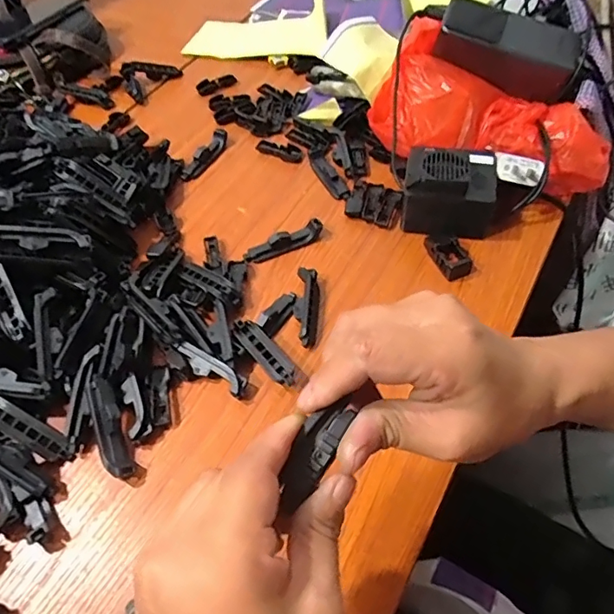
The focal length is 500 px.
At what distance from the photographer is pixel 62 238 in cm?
38.4

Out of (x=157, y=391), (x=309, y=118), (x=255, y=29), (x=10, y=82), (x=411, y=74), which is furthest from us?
(x=255, y=29)

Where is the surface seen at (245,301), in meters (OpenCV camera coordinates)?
(-0.052, -0.005, 0.422)

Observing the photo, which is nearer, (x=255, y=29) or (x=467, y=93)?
(x=467, y=93)

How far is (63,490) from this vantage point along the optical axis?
340 millimetres

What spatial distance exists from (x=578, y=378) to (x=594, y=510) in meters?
0.495

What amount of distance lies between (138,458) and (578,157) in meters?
0.454

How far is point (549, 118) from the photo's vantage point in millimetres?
468

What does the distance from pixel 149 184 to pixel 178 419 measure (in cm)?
25.1

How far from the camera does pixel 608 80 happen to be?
51.8 cm

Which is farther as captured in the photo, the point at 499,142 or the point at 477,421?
the point at 499,142

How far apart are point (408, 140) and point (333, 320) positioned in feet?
0.665

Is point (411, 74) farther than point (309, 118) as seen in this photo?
No

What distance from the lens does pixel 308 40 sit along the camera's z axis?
25.25 inches

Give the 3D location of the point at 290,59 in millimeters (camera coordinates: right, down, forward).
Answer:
(-21, -320, 642)

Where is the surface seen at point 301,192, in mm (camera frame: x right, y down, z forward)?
(-6, -117, 508)

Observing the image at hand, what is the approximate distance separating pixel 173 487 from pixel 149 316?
5.24 inches

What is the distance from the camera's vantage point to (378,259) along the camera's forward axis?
0.448m

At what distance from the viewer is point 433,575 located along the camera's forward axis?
1.427ft

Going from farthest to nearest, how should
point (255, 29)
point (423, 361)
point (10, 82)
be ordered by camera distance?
point (255, 29) → point (10, 82) → point (423, 361)

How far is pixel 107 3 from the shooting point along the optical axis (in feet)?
2.791

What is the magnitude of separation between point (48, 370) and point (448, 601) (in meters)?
0.374

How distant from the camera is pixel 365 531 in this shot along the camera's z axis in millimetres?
307
